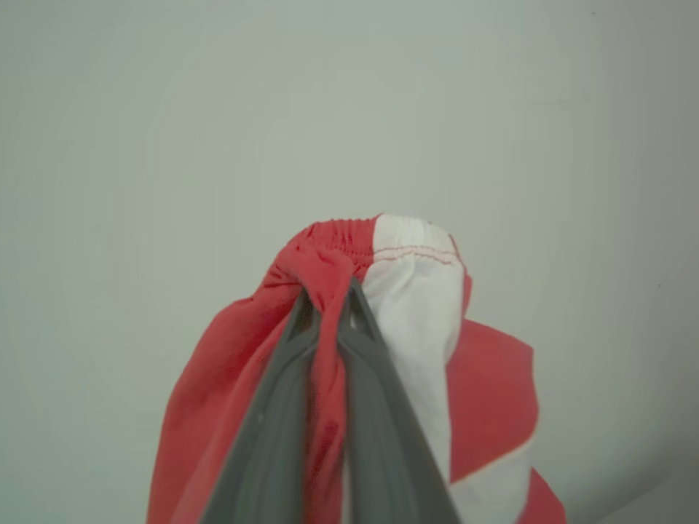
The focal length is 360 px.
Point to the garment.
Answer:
(419, 306)

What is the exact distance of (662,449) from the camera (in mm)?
613

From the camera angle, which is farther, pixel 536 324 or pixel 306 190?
pixel 536 324

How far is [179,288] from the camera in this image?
0.368m

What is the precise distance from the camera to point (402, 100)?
0.459 meters

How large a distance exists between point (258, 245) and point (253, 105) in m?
0.163

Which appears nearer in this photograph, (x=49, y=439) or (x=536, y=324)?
(x=49, y=439)

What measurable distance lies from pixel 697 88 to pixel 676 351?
0.443 meters

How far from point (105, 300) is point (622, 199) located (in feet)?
2.344

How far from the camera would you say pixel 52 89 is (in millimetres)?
352

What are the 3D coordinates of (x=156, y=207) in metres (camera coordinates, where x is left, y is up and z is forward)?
(0.207, 0.059, 0.366)

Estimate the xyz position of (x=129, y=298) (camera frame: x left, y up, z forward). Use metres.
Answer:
(0.232, -0.038, 0.352)

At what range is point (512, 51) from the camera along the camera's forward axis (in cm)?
50.5

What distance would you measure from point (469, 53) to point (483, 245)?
0.256 metres

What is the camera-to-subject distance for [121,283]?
1.150 ft

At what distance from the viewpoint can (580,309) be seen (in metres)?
0.536

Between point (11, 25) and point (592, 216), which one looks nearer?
point (11, 25)

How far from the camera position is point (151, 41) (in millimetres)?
379
